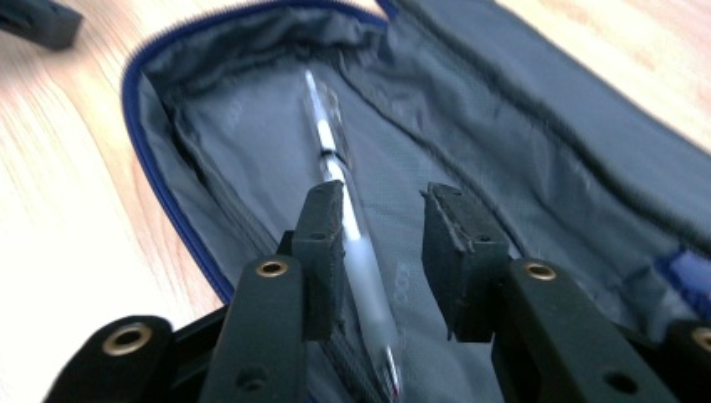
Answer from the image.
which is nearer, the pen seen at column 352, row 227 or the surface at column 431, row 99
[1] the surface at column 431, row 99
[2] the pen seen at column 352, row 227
2
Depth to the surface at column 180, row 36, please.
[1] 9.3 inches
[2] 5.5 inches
2
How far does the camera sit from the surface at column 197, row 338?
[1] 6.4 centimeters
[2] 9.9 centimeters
1
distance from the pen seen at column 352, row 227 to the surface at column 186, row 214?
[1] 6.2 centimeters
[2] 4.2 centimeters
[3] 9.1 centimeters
1
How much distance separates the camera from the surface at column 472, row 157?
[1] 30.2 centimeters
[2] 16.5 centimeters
2
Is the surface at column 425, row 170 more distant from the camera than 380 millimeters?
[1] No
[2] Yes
1
